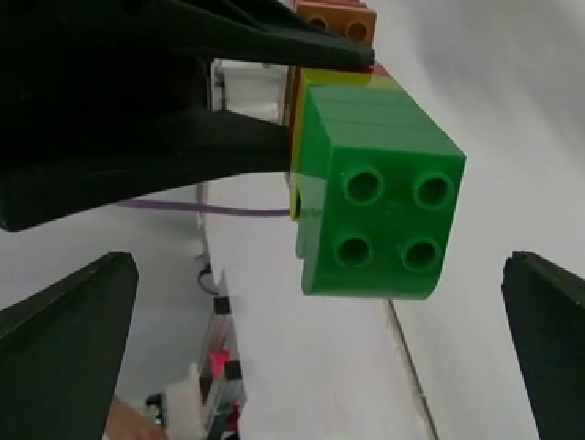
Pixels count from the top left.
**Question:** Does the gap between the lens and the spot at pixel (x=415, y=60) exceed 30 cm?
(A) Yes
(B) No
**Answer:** A

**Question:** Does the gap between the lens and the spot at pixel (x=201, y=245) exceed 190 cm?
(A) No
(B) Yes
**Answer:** A

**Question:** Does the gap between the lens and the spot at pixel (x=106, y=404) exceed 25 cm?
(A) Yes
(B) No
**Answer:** B

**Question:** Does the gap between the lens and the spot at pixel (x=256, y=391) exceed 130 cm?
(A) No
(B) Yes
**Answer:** A

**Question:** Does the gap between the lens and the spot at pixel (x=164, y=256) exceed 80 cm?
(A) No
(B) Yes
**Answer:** B

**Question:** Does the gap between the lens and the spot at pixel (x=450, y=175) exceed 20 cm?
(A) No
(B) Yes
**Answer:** A

